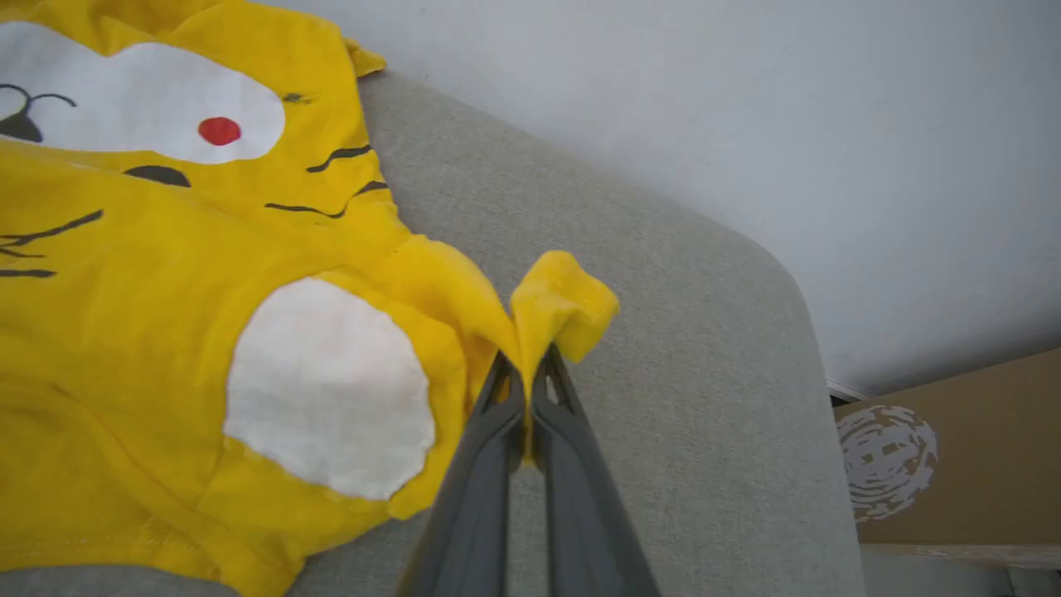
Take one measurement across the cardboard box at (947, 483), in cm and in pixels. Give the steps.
Real size ≈ 26.6 cm
Edges: (947, 379), (947, 557)
Size in the image = 557 − 379 = 178 px
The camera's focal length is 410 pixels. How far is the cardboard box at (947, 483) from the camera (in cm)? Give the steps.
Distance from the camera = focal length × real size ÷ size in the image = 410 × 26.6 ÷ 178 = 61.3 cm
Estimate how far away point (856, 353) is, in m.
0.69
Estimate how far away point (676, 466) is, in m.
0.24
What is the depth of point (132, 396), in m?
0.12
